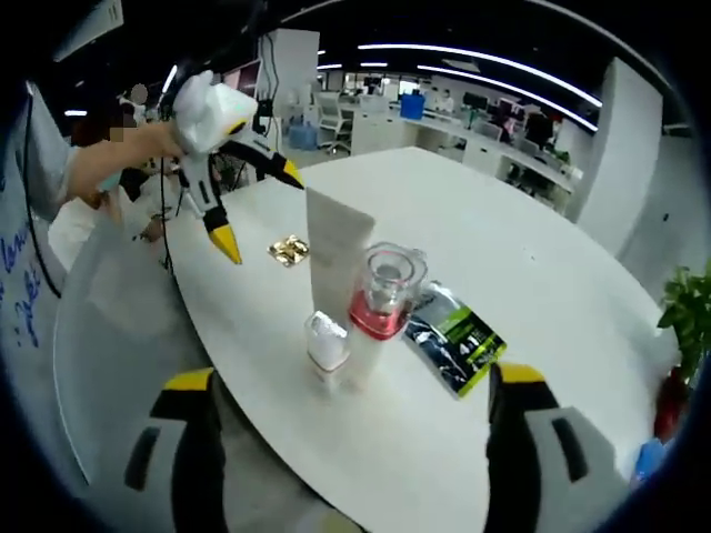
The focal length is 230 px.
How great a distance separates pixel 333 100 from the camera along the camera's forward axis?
274.3cm

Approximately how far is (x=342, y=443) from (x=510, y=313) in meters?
0.313

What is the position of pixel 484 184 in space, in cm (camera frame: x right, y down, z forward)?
(51.1, -31.1, 77.0)

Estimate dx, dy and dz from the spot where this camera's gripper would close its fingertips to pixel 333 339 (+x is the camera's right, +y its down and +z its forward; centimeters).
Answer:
(-2.5, -0.6, 2.1)

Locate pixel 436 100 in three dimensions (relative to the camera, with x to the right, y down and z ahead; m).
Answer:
(1.744, -3.488, 3.835)

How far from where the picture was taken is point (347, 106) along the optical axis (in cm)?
277.5

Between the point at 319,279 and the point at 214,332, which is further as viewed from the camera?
the point at 214,332

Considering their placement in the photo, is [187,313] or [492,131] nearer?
[187,313]

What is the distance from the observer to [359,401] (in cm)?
21.8

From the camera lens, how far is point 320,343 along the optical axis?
0.492 feet

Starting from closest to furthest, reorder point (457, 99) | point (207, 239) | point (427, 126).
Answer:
point (207, 239)
point (427, 126)
point (457, 99)

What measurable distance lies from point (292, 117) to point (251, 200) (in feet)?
12.442

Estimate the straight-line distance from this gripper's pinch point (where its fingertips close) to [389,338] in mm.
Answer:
27

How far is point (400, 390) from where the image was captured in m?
0.229

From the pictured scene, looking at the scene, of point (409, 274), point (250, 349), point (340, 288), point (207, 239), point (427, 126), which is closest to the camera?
point (409, 274)

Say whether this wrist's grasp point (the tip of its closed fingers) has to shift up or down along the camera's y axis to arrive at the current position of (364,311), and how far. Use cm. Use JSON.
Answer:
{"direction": "up", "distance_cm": 2.4}

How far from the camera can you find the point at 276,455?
0.169 metres

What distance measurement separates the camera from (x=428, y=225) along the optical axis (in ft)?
1.597

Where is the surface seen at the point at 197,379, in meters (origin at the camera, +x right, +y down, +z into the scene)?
(-0.072, 0.053, 0.080)

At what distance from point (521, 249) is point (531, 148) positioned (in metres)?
3.213

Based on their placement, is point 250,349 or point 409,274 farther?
point 250,349

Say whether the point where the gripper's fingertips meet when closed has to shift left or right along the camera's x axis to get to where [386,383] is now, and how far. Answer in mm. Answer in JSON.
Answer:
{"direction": "right", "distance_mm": 24}

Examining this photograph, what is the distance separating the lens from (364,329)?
0.498 ft

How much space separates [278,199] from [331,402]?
1.559ft

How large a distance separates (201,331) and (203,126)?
25.2 centimetres

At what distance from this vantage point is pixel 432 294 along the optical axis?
13.28 inches

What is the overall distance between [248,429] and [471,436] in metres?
0.244
